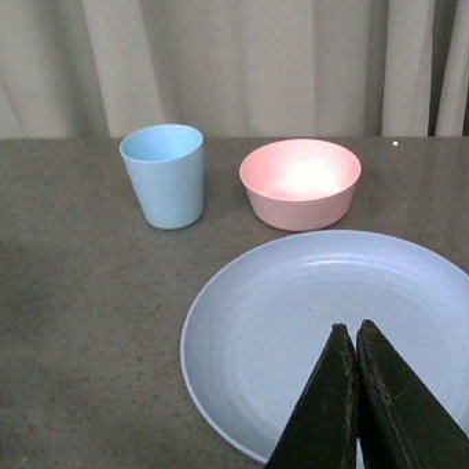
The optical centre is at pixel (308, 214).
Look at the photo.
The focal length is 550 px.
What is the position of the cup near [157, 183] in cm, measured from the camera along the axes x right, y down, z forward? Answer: (-13.5, -2.7, 49.0)
